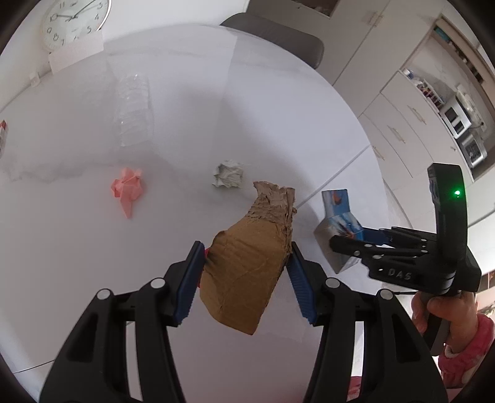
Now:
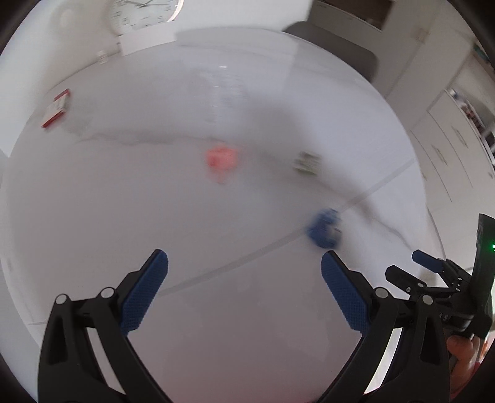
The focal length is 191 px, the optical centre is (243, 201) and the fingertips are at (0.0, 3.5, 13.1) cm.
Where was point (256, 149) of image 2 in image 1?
[167, 169]
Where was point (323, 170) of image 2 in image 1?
[246, 180]
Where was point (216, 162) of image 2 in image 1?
[120, 192]
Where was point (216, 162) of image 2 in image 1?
[120, 191]
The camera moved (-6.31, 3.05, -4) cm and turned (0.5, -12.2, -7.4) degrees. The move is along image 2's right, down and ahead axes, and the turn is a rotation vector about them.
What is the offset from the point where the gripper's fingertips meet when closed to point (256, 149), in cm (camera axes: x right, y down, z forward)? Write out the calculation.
Same point in image 1: (167, 169)
Lens distortion: too large to triangulate
Depth ≈ 29.5 cm
Right of the camera ≈ 2.0 cm
Down from the camera ≈ -8.2 cm
From the fingertips = (right, down, depth) − fingertips = (2.0, -8.2, 29.5) − (0.0, 3.5, 13.1) = (2.0, -11.7, 16.4) cm
Between the fingers? no
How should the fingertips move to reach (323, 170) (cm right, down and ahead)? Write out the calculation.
Same point in image 1: (246, 180)
Lens distortion: too large to triangulate
Depth ≈ 29.6 cm
Right of the camera ≈ 13.3 cm
Down from the camera ≈ -5.3 cm
From the fingertips = (right, down, depth) − fingertips = (13.3, -5.3, 29.6) − (0.0, 3.5, 13.1) = (13.3, -8.8, 16.5) cm
Between the fingers? no
